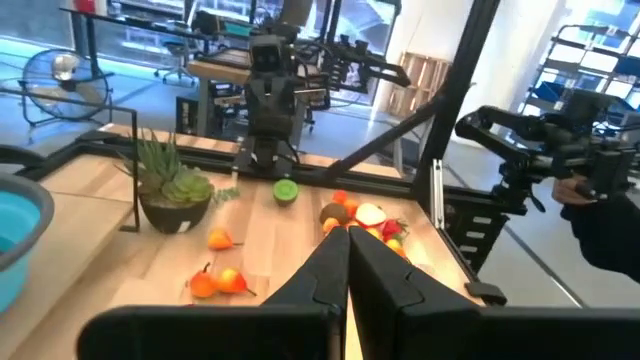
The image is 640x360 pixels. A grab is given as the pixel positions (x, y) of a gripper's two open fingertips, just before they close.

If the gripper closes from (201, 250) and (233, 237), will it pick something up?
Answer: Yes

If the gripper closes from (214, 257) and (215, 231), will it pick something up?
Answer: No

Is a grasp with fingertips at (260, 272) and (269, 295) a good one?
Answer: No

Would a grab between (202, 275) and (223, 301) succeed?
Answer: Yes

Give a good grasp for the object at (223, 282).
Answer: [[217, 310], [220, 267]]

